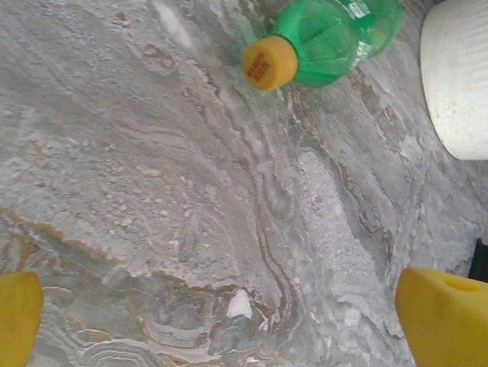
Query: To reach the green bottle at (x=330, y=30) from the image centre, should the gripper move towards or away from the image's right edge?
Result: towards
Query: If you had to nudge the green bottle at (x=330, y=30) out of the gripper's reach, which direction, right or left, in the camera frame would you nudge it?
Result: right
